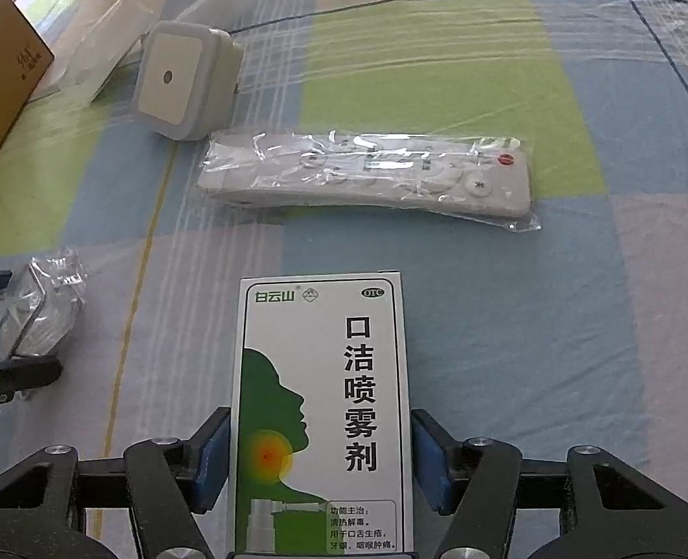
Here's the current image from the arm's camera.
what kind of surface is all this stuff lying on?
a pastel checked cloth
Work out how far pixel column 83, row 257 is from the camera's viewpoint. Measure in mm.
243 millimeters
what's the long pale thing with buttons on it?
it looks like a remote control in a clear wrapper.
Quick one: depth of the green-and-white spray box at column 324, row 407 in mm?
126 millimeters
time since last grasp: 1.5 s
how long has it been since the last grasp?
1.5 s
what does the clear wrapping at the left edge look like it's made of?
thin clear plastic
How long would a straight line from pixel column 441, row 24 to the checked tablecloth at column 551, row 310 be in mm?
191 millimeters
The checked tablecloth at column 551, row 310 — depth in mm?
176 millimeters
